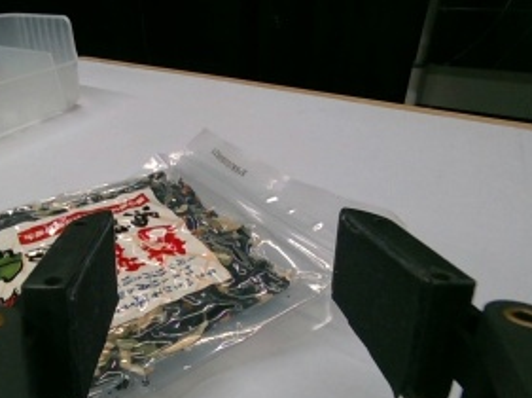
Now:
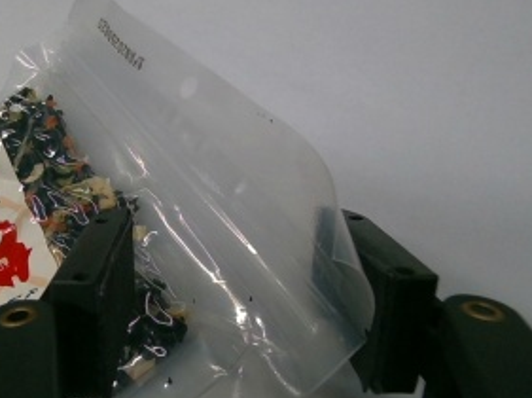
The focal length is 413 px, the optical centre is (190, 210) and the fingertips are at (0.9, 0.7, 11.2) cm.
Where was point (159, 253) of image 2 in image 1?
[268, 251]
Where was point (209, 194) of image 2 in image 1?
[295, 230]
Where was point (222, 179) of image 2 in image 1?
[304, 224]
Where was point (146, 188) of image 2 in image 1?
[256, 224]
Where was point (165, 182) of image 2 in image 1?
[268, 223]
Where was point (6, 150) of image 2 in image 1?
[156, 197]
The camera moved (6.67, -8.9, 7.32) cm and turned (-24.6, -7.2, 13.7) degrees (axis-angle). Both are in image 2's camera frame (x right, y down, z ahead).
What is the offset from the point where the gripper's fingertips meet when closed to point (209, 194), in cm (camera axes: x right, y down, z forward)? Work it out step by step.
In image 1: (295, 230)
Lens distortion: small
Corrected for the turn = (295, 230) rotated by (24.6, 7.2, -13.7) degrees = (344, 6)
Parallax in y = 6 - 194 = -188 px
Pixels from centre = 6 - 210 = -204 px
Depth = (focal length × move down - pixels from centre × move ahead) / parallax = (413 × (-8.9) - (-204) × 7.32) / (-188) = (-3675.7 - (-1493.28)) / (-188) = -2182.42 / (-188) = 11.6 cm
Right of the camera = (x - centre x) × depth / focal length = (209 - 190) × 11.6 / 413 = 0.5 cm
Down from the camera = (y - centre y) × depth / focal length = (194 - 210) × 11.6 / 413 = -0.4 cm
Offset = (right, down, depth) - fingertips = (0.5, -0.4, 11.6) - (0.9, 0.7, 11.2) = (-0.4, -1.1, 0.4) cm
Is that point where the fingertips would close? maybe
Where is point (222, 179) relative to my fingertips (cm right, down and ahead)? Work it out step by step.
In image 1: (304, 224)
Lens distortion: small
Corrected for the turn = (304, 224) rotated by (24.6, 7.2, -13.7) degrees = (354, -5)
Parallax in y = -5 - 179 = -184 px
Pixels from centre = -5 - 210 = -215 px
Depth = (focal length × move down - pixels from centre × move ahead) / parallax = (413 × (-8.9) - (-215) × 7.32) / (-184) = (-3675.7 - (-1573.8)) / (-184) = -2101.9 / (-184) = 11.4 cm
Right of the camera = (x - centre x) × depth / focal length = (222 - 190) × 11.4 / 413 = 0.9 cm
Down from the camera = (y - centre y) × depth / focal length = (179 - 210) × 11.4 / 413 = -0.9 cm
Offset = (right, down, depth) - fingertips = (0.9, -0.9, 11.4) - (0.9, 0.7, 11.2) = (0.0, -1.6, 0.2) cm
Is that point where the fingertips would close? maybe
